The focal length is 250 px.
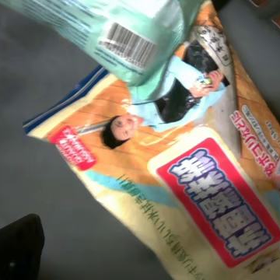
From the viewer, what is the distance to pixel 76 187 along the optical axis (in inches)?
7.29

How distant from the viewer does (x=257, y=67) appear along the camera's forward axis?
162 mm

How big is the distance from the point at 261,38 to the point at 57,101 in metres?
0.139

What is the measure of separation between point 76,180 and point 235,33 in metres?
0.146

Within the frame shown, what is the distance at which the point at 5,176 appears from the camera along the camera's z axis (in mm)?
185

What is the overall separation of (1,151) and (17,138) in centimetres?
1.5

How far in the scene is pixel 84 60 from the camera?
0.542ft

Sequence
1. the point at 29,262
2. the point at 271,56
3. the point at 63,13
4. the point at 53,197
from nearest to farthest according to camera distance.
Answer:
the point at 29,262, the point at 63,13, the point at 271,56, the point at 53,197

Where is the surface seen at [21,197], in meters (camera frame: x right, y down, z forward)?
(-0.085, 0.041, 0.188)

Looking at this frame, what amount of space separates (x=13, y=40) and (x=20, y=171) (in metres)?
0.087

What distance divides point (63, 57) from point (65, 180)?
8.4 centimetres

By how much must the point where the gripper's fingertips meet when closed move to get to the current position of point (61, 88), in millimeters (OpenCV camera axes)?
(-58, -68, 75)

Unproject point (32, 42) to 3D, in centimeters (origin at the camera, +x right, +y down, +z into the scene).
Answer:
(-6.7, -6.1, 16.4)

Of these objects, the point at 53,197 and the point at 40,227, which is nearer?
the point at 40,227

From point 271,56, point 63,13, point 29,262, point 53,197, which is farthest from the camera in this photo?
point 53,197

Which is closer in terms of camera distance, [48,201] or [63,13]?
[63,13]

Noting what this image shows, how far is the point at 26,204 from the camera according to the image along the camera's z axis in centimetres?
18.9

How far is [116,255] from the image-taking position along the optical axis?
196mm

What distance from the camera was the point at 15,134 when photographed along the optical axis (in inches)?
7.02

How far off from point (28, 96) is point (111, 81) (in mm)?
61

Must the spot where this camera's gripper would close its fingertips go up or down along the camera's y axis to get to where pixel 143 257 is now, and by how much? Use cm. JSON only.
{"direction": "down", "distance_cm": 5.7}

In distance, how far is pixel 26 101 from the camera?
17.3 cm

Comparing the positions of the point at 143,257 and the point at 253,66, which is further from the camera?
the point at 143,257

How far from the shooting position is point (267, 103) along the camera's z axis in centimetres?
16.5

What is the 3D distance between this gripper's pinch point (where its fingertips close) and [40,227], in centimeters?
4.4

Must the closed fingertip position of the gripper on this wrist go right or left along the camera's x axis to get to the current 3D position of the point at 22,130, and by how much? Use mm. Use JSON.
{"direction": "left", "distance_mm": 86}

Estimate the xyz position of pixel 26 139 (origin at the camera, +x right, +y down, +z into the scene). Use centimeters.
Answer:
(-7.7, 0.0, 17.8)
